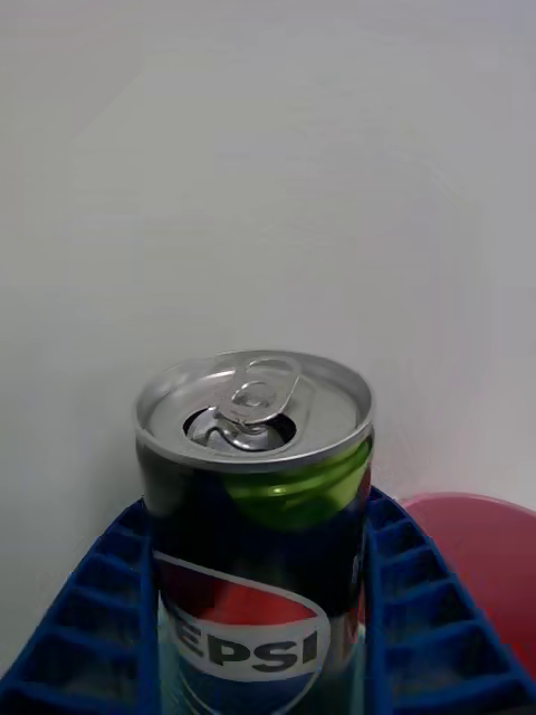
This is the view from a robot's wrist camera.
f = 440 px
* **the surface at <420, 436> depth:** 287 mm.
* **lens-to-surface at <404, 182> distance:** 234 mm.
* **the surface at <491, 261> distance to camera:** 263 mm.
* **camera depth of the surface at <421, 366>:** 270 mm.
